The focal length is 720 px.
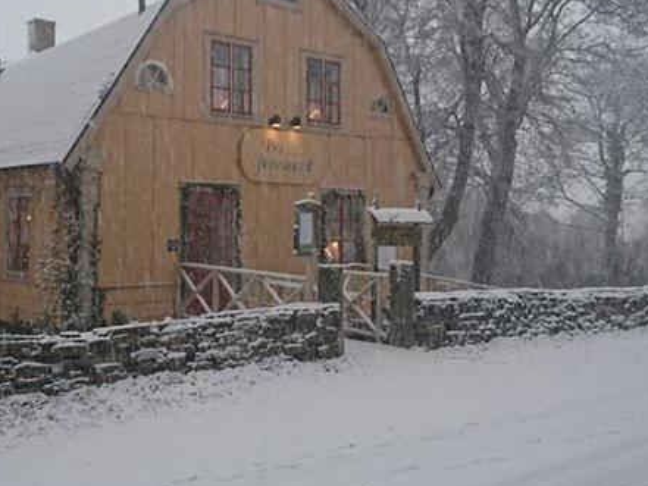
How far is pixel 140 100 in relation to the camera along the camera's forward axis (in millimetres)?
12451

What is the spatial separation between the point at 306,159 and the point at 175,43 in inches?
145

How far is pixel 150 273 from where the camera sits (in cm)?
1267

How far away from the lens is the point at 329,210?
15354 mm

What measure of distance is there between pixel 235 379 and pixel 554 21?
15824 millimetres

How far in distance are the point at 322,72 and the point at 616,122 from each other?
1634 centimetres

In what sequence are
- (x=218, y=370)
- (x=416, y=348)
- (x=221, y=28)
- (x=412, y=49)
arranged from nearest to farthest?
(x=218, y=370) < (x=416, y=348) < (x=221, y=28) < (x=412, y=49)

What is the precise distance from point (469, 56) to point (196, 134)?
10.2 metres

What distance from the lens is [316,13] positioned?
49.7 ft

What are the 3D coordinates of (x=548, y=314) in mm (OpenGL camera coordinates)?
(3877, -1252, -13321)

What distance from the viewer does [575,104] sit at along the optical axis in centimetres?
2125

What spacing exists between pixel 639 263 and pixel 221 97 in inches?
725

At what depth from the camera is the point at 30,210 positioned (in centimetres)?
1270

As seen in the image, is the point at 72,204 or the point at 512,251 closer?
the point at 72,204

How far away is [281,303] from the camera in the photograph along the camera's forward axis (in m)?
11.4

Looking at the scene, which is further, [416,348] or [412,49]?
[412,49]

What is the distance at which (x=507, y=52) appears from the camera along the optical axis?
66.3 feet

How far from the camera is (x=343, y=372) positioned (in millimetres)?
9829

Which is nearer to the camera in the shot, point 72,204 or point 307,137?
point 72,204

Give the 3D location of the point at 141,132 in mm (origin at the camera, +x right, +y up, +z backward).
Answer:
(-3254, 1969, -12486)

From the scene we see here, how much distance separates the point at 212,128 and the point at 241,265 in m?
2.70

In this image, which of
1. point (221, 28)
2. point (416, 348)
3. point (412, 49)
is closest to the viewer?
point (416, 348)

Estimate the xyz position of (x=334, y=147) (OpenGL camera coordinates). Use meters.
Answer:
(0.19, 2.04, -15.46)
